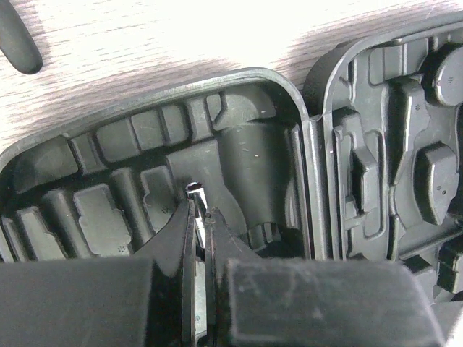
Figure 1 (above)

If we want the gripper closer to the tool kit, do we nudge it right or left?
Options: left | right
right
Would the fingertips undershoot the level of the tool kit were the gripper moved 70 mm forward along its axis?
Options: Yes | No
No
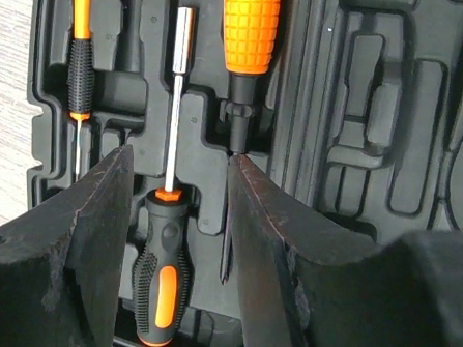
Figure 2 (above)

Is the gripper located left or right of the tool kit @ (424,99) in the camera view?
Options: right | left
left
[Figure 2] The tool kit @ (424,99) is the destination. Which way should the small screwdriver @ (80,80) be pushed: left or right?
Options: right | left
right
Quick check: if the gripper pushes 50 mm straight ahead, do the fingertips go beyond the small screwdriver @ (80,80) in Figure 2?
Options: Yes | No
No
